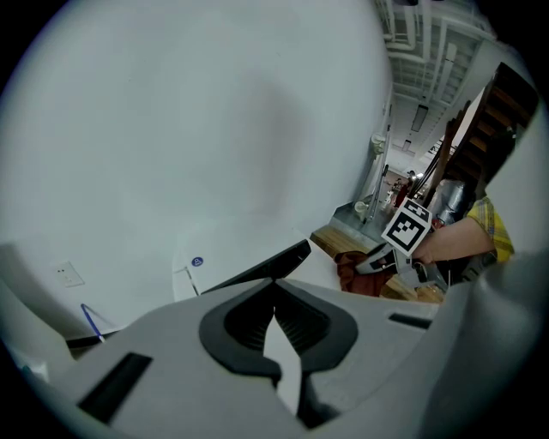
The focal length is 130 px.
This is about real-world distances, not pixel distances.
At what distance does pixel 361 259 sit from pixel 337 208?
1094mm

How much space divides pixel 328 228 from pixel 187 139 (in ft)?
3.97

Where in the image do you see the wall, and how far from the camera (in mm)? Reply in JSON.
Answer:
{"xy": [171, 129], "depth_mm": 180}

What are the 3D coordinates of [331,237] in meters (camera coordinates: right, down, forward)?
(0.502, 0.163, 1.063)

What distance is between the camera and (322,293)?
0.235 ft

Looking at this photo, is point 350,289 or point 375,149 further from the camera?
point 375,149

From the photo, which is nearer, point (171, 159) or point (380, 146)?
point (171, 159)

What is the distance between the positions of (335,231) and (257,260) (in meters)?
1.08

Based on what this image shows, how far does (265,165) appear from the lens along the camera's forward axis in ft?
1.28

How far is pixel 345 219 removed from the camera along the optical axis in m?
1.24

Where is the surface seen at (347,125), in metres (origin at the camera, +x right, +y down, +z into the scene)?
(0.449, -0.563, 0.622)

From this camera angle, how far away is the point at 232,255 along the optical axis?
245mm

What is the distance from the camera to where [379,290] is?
0.774 ft

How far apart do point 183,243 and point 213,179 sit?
6.49 inches

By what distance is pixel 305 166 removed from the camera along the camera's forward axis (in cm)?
53.7

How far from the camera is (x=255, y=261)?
246 mm

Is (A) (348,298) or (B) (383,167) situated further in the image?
(B) (383,167)

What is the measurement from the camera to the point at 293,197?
0.59m
